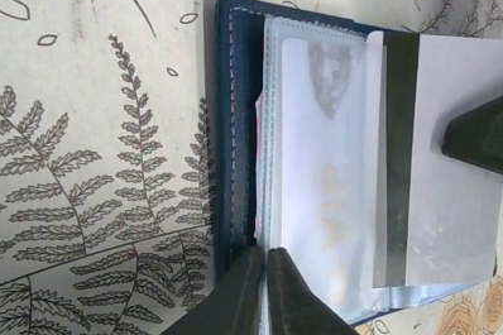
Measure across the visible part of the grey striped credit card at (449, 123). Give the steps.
True span ≈ 8.8 cm
Edge pixels: (444, 36), (459, 281)
Apparent span = √((459 − 444)² + (281 − 36)²) = 245 px
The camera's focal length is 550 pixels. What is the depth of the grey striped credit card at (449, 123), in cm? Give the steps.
Depth = focal length × true span ÷ apparent span = 550 × 8.8 ÷ 245 = 19.8 cm
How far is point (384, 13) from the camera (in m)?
0.20
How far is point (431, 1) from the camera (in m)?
0.22
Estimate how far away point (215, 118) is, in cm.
14.4
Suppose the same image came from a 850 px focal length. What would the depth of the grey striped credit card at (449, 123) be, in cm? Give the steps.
Depth = focal length × true span ÷ apparent span = 850 × 8.8 ÷ 245 = 30.5 cm
